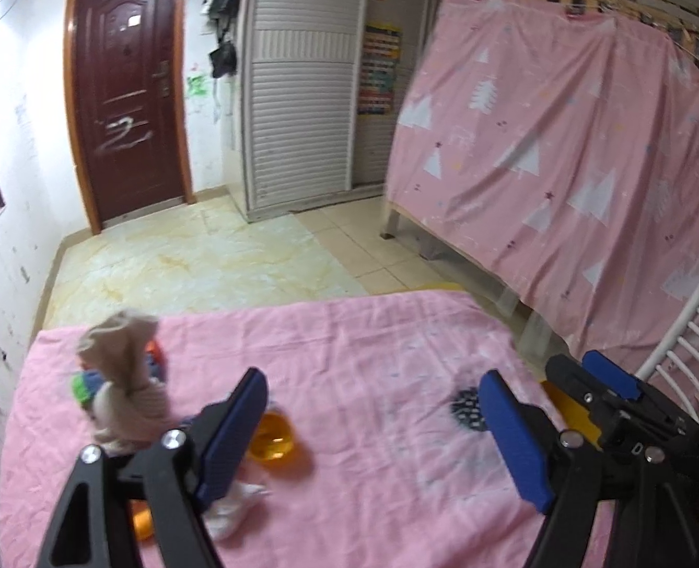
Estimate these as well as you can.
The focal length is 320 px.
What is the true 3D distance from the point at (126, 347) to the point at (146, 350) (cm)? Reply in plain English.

Straight-line distance, the point at (126, 347) to the point at (146, 350): 1.6 cm.

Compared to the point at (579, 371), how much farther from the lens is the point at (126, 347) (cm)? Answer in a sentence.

The depth gap between the point at (579, 371) and the farther point at (126, 347) is 3.3 cm.

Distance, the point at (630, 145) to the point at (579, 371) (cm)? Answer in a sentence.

As the crow flies, the point at (630, 145) to the point at (579, 371) is 117.6 cm.

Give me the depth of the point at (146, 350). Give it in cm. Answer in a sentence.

The point at (146, 350) sits 19.2 cm from the camera.

